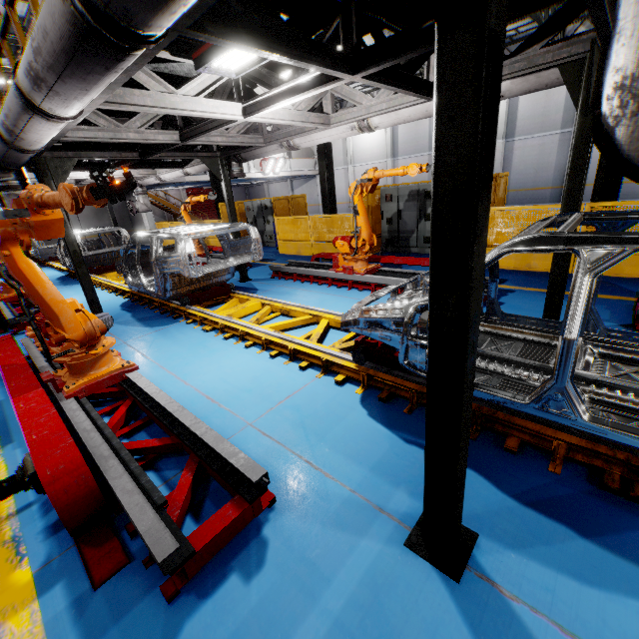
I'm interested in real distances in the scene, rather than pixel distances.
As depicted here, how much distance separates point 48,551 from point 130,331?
16.0 feet

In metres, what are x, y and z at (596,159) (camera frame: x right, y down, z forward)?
(15.51, -8.97, 17.89)

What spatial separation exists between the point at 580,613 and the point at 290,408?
2.70 meters

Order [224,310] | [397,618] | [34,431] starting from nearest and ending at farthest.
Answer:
[397,618] → [34,431] → [224,310]

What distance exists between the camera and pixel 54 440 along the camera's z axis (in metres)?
2.65

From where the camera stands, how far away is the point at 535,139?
1933 cm

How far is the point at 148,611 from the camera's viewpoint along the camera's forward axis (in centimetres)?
198

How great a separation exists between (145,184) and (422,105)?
38.3 ft

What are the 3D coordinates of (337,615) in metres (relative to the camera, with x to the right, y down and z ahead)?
(0.11, 1.73, 1.87)

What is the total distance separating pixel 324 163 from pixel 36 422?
37.3 ft

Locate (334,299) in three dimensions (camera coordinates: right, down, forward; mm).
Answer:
(352, -465, 7258)

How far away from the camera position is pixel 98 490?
2.40 metres

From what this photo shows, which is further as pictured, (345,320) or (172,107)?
(172,107)

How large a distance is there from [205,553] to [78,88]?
141 inches

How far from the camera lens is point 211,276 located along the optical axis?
752cm

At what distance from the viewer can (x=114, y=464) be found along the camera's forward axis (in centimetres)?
264

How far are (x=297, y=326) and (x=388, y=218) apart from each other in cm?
692

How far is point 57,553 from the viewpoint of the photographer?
7.83 ft

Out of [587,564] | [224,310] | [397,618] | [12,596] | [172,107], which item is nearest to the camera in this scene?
[397,618]

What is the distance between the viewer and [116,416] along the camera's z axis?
3.63 metres

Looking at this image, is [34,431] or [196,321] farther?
[196,321]

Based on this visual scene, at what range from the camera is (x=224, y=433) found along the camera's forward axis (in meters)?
3.43

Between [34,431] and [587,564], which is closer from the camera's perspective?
[587,564]
